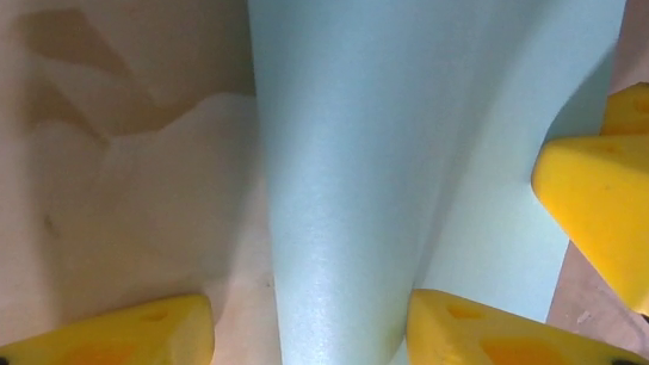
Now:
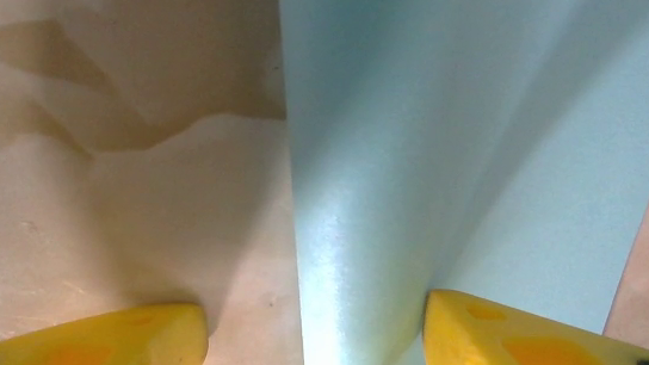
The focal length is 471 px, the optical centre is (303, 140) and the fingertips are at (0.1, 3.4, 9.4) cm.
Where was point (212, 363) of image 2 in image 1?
[219, 355]
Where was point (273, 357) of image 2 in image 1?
[272, 343]
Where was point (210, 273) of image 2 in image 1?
[212, 260]
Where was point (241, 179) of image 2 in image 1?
[238, 159]
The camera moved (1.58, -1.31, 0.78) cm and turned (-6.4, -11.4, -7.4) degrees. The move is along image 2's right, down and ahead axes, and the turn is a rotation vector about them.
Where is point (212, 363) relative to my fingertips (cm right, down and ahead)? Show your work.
In image 1: (219, 355)
Lens distortion: small
Without the rotation = (219, 355) rotated by (6.4, 11.4, 7.4) degrees = (293, 285)
Parallax in x = 293 − 212 = 81 px
Pixels from centre = 293 − 303 = -10 px
Depth = (focal length × move right − pixels from centre × move ahead) / parallax = (471 × 1.58 − (-10) × 0.78) / 81 = (744.18 − (-7.8)) / 81 = 751.98 / 81 = 9.3 cm
Right of the camera = (x − centre x) × depth / focal length = (212 − 303) × 9.3 / 471 = -1.8 cm
Down from the camera = (y − centre y) × depth / focal length = (363 − 140) × 9.3 / 471 = 4.4 cm
From the fingertips = (right, down, depth) − fingertips = (-1.8, 4.4, 9.3) − (0.1, 3.4, 9.4) = (-1.9, 1.0, -0.1) cm
Is that point where the fingertips would close? yes
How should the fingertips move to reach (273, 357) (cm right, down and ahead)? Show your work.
In image 1: (272, 343)
Lens distortion: small
Without the rotation = (272, 343) rotated by (6.4, 11.4, 7.4) degrees = (344, 284)
Parallax in y = 284 − 357 = -73 px
Pixels from centre = 284 − 140 = 144 px
Depth = (focal length × move down − pixels from centre × move ahead) / parallax = (471 × (-1.31) − 144 × 0.78) / (-73) = (-617.01 − 112.32) / (-73) = -729.33 / (-73) = 10.0 cm
Right of the camera = (x − centre x) × depth / focal length = (273 − 303) × 10.0 / 471 = -0.6 cm
Down from the camera = (y − centre y) × depth / focal length = (357 − 140) × 10.0 / 471 = 4.6 cm
From the fingertips = (right, down, depth) − fingertips = (-0.6, 4.6, 10.0) − (0.1, 3.4, 9.4) = (-0.7, 1.2, 0.6) cm
Is that point where the fingertips would close? maybe
